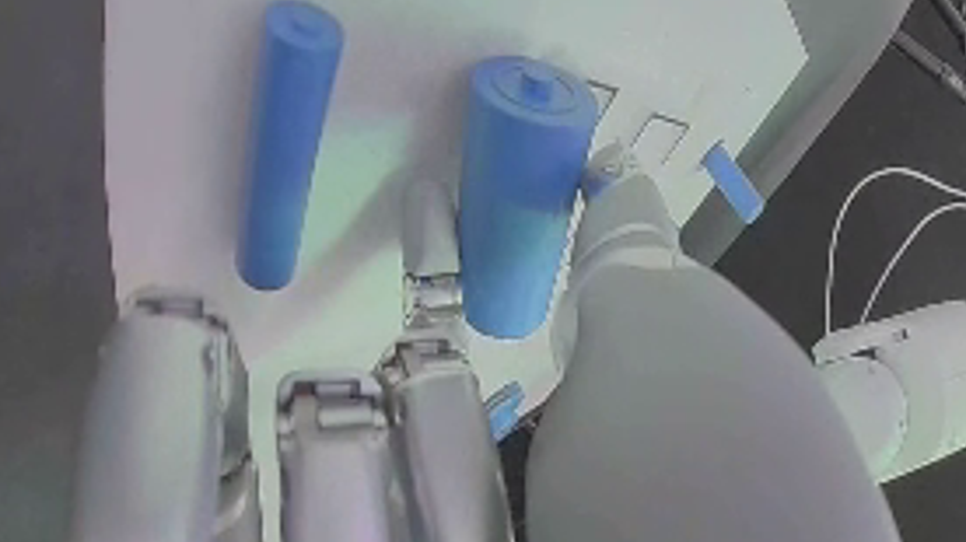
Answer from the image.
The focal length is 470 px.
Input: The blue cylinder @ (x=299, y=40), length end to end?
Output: It measures roughly 0.048 metres.
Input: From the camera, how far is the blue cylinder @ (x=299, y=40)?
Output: The blue cylinder @ (x=299, y=40) sits about 0.065 metres away.
